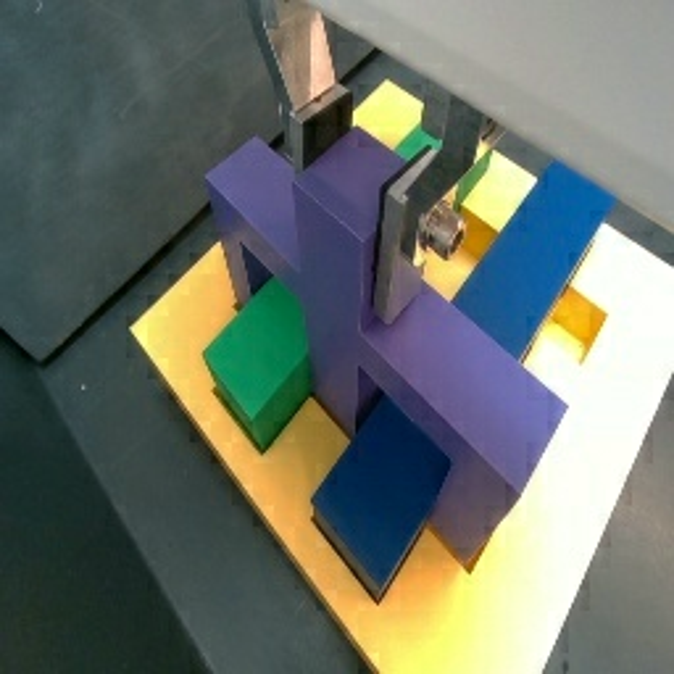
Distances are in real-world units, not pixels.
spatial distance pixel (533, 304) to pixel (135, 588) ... 22.7 centimeters
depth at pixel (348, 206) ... 12.5 centimeters
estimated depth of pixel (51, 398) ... 27.8 centimeters
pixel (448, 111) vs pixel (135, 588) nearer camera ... Pixel (448, 111)
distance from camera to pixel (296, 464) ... 19.8 centimeters
